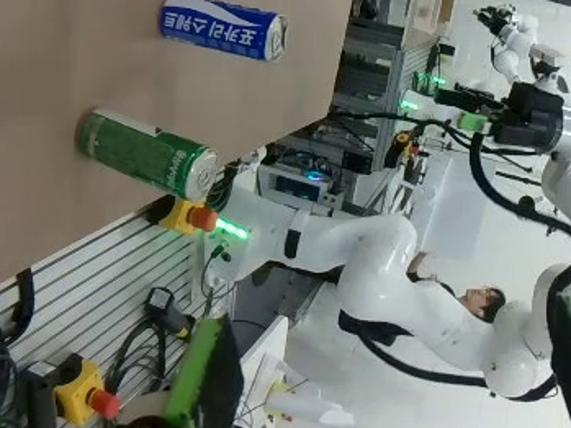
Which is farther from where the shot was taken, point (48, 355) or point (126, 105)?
point (48, 355)

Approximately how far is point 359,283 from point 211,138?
42.3cm

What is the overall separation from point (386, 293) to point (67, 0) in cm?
77.3

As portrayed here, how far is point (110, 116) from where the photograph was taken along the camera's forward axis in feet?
1.784

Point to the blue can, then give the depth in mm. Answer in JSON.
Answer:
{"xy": [223, 30], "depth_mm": 580}

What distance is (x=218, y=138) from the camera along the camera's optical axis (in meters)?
0.823

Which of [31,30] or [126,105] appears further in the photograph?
[126,105]

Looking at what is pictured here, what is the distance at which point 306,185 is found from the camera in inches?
124.18

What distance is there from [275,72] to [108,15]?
1.442ft

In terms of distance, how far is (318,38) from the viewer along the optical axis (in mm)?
1059

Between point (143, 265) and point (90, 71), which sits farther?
point (143, 265)

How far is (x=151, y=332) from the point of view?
110.2 cm

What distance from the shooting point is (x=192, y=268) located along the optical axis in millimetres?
1172

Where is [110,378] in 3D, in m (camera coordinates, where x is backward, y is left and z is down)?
(-0.987, 0.309, 0.288)

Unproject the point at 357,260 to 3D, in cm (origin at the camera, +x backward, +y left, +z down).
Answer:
(-109.1, -13.2, 8.7)

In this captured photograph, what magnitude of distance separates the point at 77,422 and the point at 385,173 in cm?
236.8

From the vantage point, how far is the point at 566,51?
3986 millimetres

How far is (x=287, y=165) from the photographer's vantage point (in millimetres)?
3200
